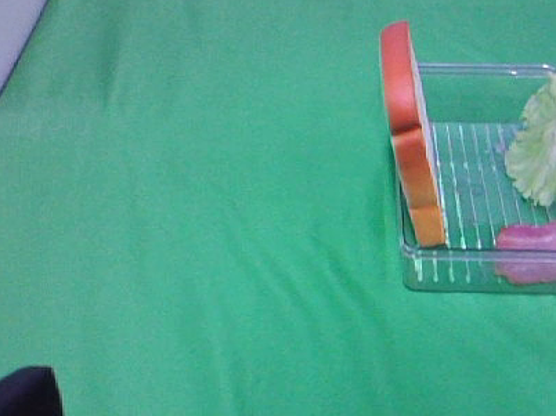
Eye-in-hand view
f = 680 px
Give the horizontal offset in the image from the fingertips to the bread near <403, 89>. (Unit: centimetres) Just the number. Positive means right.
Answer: 4.4
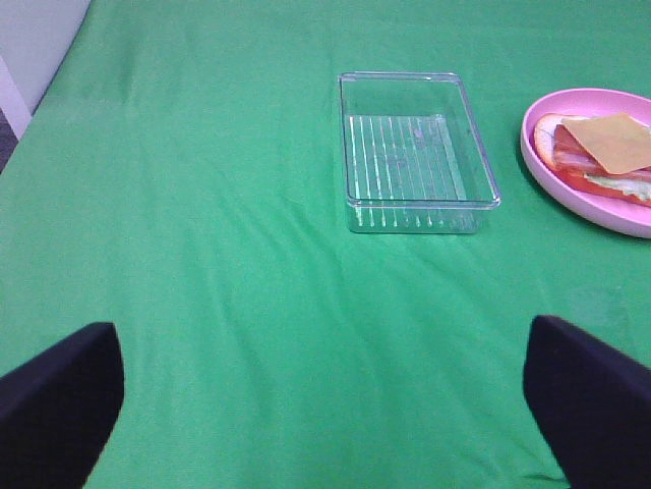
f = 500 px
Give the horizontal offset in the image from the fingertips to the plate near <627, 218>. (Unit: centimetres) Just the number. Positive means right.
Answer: 27.8
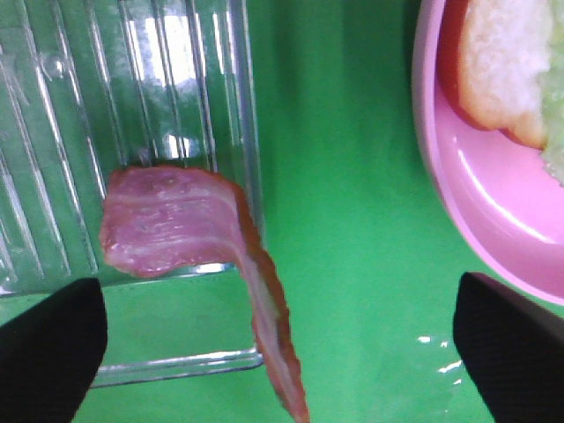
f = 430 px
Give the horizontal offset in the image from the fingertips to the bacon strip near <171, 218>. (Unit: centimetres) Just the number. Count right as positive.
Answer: -4.3
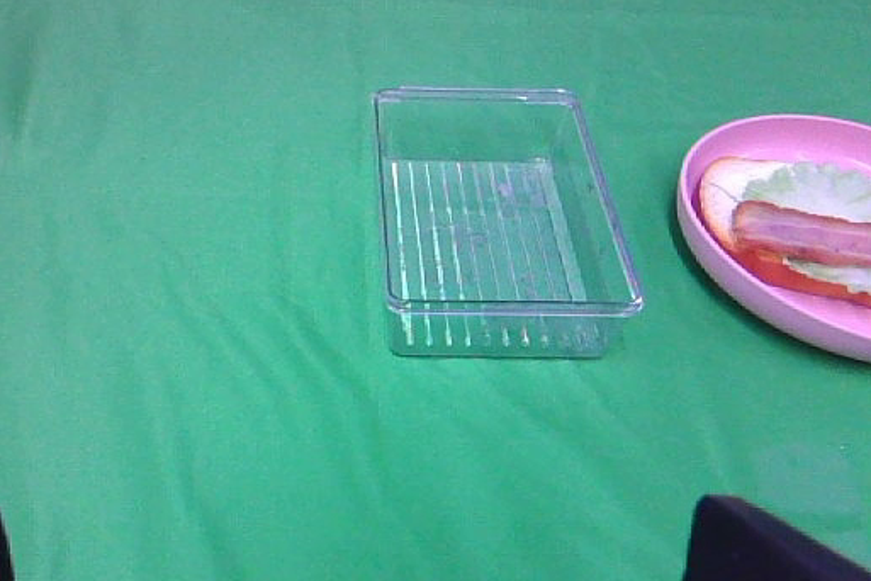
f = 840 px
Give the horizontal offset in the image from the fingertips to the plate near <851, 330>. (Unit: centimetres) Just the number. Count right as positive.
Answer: 27.5
